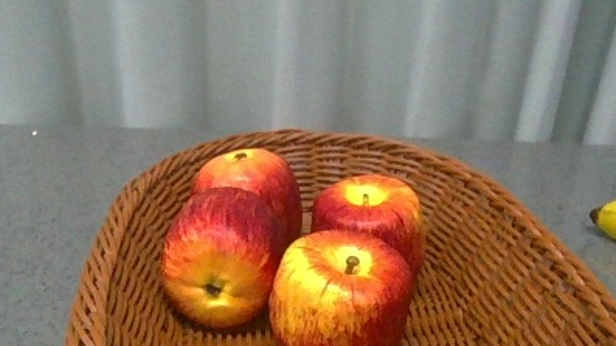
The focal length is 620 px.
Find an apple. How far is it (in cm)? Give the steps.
Pixel: (340, 297)
Edge pixels: (273, 288), (407, 318)
Apparent size = √((407 - 273)² + (318 - 288)²) = 137 px
Actual size ≈ 6.4 cm
Depth = focal length · actual size / apparent size = 620 · 6.4 / 137 = 29.0 cm
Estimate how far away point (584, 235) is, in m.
0.478
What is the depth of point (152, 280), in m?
0.340
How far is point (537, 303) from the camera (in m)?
0.307
